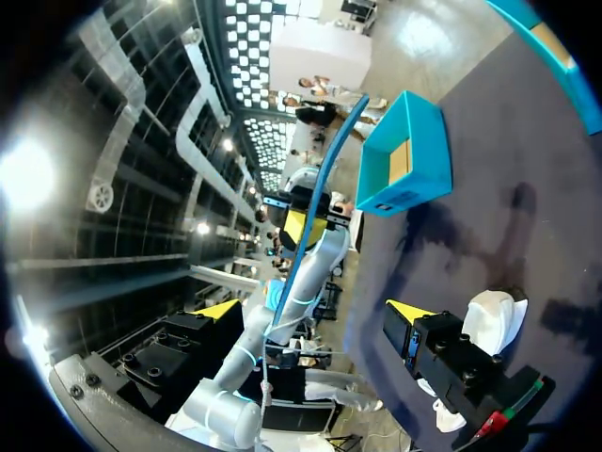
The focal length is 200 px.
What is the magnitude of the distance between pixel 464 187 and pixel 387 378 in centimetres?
58.7

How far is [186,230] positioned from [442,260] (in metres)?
6.549

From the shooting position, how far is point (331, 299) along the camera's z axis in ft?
12.507

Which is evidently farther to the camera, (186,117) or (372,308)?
(186,117)

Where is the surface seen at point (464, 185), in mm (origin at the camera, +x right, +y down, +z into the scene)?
(356, -108, 362)

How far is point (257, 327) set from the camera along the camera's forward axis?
1.743ft

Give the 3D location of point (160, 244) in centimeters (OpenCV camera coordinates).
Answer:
(-424.9, 35.4, 426.2)

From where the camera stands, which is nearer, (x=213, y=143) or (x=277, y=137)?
(x=213, y=143)

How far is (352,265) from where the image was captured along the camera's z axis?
313.8cm

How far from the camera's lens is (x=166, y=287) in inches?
176.52

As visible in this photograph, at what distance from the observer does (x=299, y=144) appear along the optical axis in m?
6.943

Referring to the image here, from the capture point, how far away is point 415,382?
34.7cm

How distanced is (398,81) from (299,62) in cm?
326.9

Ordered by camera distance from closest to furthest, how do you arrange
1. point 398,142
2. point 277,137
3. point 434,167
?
point 434,167 → point 398,142 → point 277,137

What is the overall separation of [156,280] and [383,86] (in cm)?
716.5

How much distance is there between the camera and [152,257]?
4006 millimetres

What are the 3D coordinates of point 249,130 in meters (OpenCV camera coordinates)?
(-2.480, -3.888, 6.638)

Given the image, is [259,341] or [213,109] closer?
[259,341]

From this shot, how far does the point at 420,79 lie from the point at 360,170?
2.203 m

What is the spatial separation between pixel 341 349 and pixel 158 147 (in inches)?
231.83

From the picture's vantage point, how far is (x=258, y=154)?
23.677 feet

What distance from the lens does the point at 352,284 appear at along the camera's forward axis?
9.762 feet

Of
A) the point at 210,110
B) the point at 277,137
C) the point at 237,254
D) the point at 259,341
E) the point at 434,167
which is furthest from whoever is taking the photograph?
the point at 237,254
